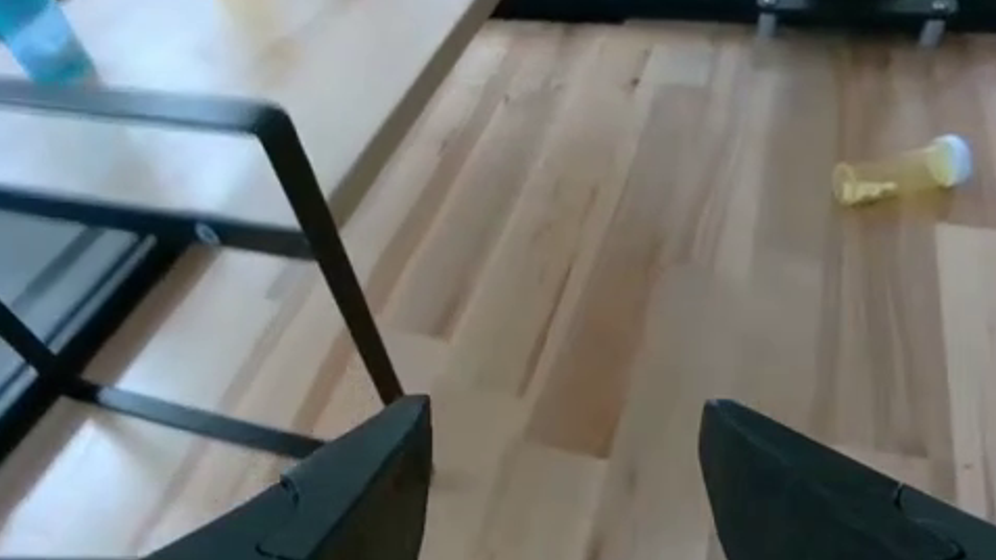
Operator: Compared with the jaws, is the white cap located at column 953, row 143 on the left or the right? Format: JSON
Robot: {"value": "right"}
